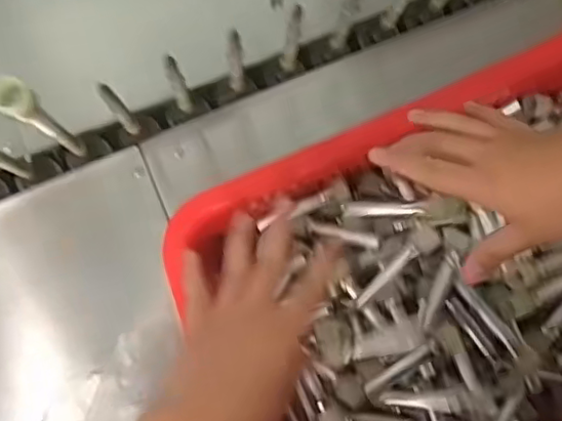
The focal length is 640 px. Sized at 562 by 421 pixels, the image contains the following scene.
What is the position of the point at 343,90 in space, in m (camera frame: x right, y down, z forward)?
(0.065, -0.126, 0.666)

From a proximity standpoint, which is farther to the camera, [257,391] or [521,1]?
[521,1]

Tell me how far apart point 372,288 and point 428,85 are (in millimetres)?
231

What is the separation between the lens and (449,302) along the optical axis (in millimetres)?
598

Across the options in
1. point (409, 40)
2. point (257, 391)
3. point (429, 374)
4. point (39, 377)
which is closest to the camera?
point (257, 391)

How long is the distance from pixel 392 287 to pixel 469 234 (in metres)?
0.087

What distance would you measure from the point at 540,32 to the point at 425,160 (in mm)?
300

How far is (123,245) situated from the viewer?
3.195 feet

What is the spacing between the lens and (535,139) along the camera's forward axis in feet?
1.342

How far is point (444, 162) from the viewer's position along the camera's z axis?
17.08 inches

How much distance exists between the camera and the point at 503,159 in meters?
0.416

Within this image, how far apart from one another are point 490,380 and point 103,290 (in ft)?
1.874

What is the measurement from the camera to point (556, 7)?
0.625 metres

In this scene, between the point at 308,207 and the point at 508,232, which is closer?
the point at 508,232

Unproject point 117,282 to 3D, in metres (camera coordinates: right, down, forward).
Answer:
(-0.245, 0.106, 0.961)

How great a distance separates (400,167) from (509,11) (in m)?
0.297

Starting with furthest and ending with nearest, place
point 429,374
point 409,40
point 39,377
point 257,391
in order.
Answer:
point 39,377, point 409,40, point 429,374, point 257,391

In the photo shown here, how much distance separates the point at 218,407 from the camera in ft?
1.252

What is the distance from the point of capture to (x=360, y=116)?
0.682m

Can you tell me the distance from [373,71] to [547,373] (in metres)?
0.336

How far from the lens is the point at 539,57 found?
652 millimetres

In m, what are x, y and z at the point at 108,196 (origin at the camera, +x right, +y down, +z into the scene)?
(-0.249, -0.021, 0.917)

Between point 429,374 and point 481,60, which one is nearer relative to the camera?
point 429,374
